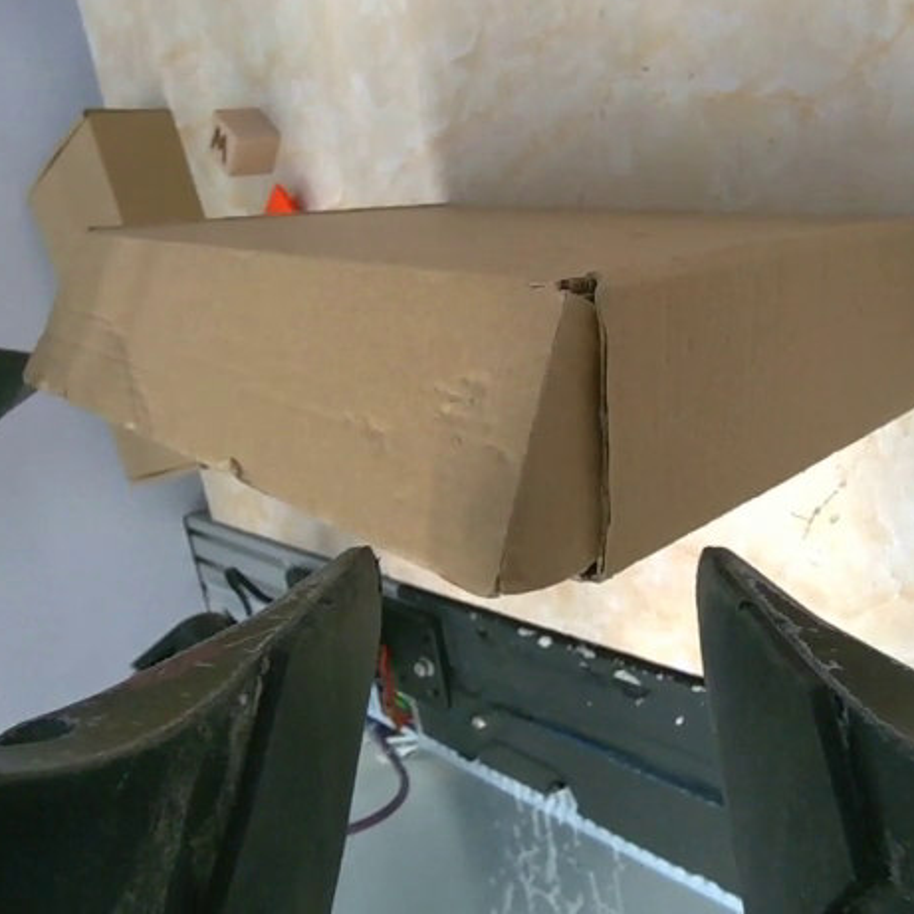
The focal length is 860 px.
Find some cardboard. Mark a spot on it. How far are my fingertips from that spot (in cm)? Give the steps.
Where the fingertips would meet: pixel (538, 562), depth: about 14.9 cm
Cardboard: pixel (516, 387), depth: about 16.1 cm
Forward = object depth - fingertip depth = 16.1 - 14.9 = 1.2 cm
Right of the fingertips: about -0.4 cm
Down from the fingertips: about -3.1 cm
Distance = sqrt(forward^2 + right^2 + down^2) = sqrt(1.2^2 + (-0.4)^2 + (-3.1)^2) = 3.3 cm
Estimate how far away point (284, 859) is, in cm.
9.2
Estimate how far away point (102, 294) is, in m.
0.29
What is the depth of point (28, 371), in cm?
32.2
